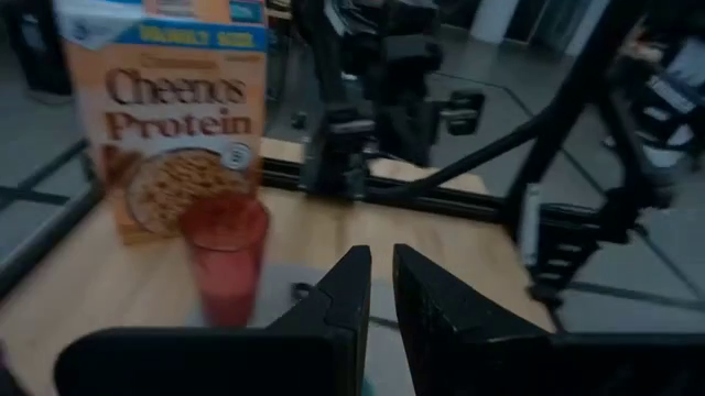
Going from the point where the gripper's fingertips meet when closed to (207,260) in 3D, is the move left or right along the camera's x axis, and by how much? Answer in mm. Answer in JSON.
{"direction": "left", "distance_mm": 152}

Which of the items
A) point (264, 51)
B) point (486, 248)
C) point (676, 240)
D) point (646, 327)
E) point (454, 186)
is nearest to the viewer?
point (264, 51)

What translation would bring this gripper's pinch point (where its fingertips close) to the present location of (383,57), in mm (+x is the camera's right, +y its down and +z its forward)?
(22, -178, 282)

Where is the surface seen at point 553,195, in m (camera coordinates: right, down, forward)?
(1.540, -0.048, 2.748)

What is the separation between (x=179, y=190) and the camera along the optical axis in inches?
19.64

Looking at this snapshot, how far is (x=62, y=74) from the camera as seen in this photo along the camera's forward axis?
2.458 meters

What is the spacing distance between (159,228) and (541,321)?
597mm

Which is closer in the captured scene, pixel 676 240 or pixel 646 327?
pixel 646 327

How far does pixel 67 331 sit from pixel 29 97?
283.0 cm

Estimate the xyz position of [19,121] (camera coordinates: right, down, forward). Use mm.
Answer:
(-2021, -482, 2128)

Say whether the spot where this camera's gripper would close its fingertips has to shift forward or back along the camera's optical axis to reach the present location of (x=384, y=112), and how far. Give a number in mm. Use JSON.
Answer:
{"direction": "forward", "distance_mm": 280}

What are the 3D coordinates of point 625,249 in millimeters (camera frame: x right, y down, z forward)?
(1809, 320, 2361)

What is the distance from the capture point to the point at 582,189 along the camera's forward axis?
9.646ft

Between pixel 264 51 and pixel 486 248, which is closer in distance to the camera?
pixel 264 51

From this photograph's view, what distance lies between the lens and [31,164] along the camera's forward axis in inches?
72.71

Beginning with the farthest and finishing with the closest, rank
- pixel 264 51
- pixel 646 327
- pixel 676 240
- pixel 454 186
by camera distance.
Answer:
pixel 676 240 → pixel 646 327 → pixel 454 186 → pixel 264 51

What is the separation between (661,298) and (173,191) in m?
2.587

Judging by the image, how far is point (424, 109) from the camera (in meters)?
0.392

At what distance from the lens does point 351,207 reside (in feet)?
2.267

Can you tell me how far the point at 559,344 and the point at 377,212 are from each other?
65.7 centimetres

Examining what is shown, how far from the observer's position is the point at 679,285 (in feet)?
7.060

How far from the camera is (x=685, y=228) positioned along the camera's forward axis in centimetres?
275.9

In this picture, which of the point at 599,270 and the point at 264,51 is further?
the point at 599,270

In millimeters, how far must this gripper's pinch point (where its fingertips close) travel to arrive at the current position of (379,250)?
505

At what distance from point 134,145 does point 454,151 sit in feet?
8.988

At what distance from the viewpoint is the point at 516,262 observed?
65.5cm

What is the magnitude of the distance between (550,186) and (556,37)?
442.9cm
